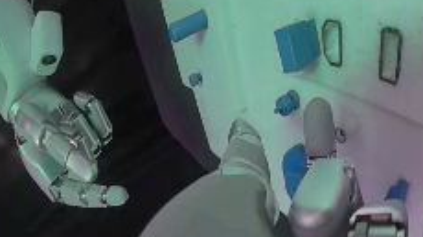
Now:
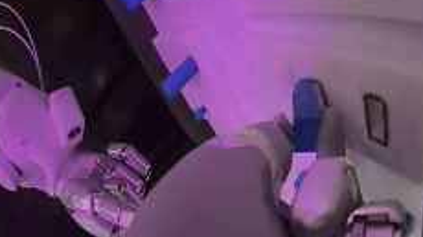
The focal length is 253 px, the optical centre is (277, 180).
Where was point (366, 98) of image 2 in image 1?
[384, 32]
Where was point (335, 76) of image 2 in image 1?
[356, 12]
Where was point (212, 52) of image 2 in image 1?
[225, 5]
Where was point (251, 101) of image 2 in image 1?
[252, 61]
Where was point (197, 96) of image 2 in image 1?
[194, 59]
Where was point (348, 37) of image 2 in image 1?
out of view
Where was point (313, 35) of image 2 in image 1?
out of view
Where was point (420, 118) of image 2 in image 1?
out of view
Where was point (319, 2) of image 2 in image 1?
out of view
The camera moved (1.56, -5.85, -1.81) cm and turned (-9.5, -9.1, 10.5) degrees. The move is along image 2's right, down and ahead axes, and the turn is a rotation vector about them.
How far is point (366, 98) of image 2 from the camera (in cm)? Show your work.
Same point in image 1: (384, 32)
Lens distortion: too large to triangulate
Depth by eye ≈ 11.4 cm
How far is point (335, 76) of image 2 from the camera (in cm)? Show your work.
Same point in image 1: (356, 12)
Lens distortion: too large to triangulate
Depth by eye ≈ 12.1 cm
